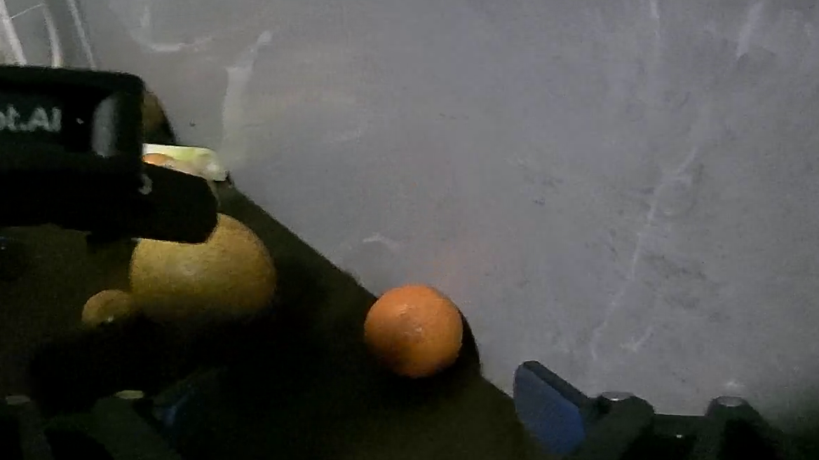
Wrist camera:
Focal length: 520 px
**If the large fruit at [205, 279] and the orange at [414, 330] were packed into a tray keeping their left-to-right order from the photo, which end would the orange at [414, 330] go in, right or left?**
Right.

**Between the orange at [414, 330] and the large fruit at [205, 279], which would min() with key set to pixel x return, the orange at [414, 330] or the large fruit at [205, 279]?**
The large fruit.

